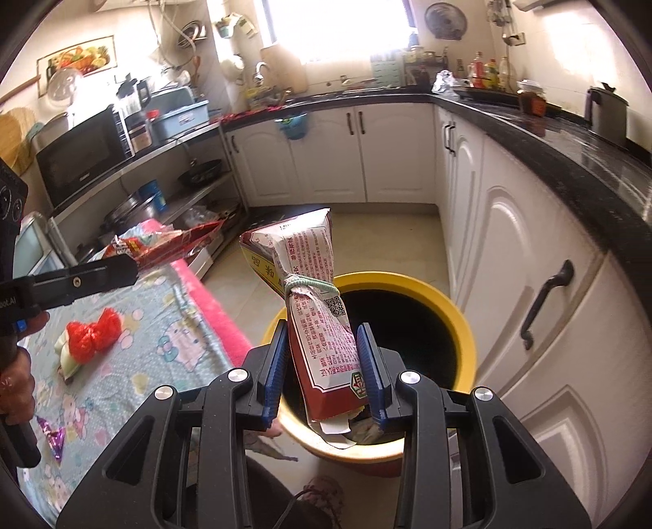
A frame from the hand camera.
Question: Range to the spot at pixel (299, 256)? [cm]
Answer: Approx. 12.9 cm.

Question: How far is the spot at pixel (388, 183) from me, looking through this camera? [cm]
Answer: Approx. 132.5 cm.

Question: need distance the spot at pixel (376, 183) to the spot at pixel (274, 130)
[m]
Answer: Approx. 0.673 m.

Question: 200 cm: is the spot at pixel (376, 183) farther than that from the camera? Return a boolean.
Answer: False

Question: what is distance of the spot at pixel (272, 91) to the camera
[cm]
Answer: Approx. 144.3 cm.

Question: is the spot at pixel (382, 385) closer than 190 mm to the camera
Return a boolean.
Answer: True

